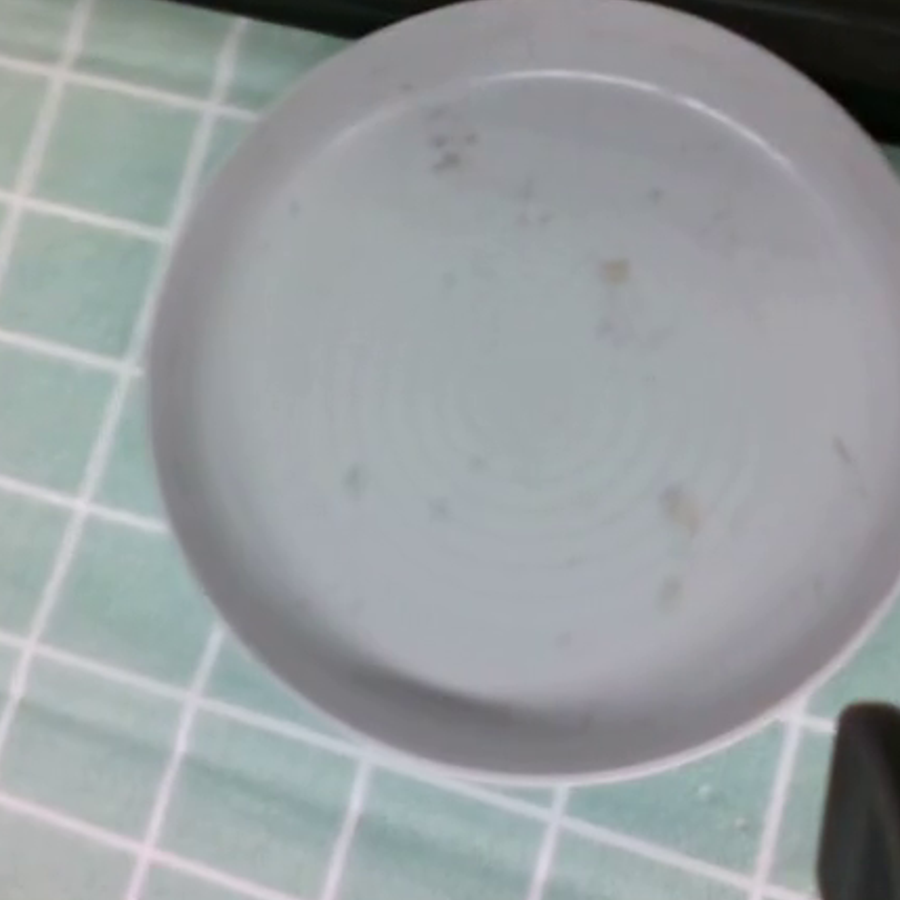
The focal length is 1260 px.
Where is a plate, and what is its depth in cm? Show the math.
Position in the image: (554, 376)
Edge pixels: (271, 669), (834, 106)
Size in pixels = √((834 - 271)² + (669 - 106)²) = 796 px
Real size ≈ 19.6 cm
Depth = focal length × real size / size in pixels = 1260 × 19.6 / 796 = 31.0 cm
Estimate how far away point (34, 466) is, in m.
0.360
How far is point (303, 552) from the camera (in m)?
0.329
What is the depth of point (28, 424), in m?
0.363
